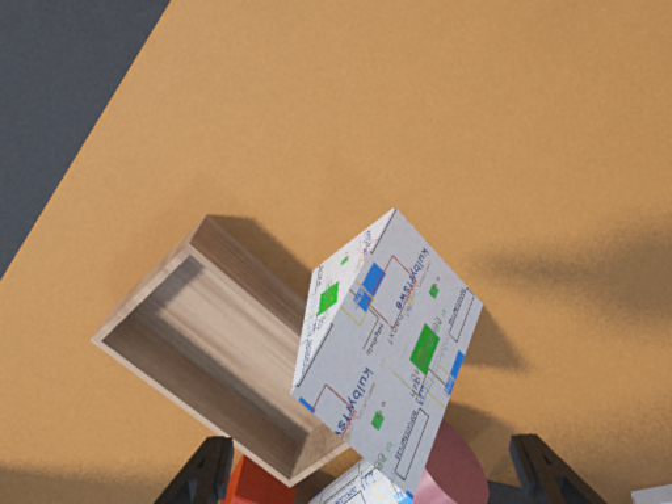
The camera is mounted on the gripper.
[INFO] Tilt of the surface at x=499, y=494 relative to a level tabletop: 90°
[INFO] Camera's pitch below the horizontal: 62°
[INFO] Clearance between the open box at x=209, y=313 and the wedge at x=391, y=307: 11 mm
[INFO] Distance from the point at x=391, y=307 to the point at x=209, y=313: 91 mm
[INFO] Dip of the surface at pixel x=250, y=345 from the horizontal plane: 0°
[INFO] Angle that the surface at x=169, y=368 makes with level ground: 90°
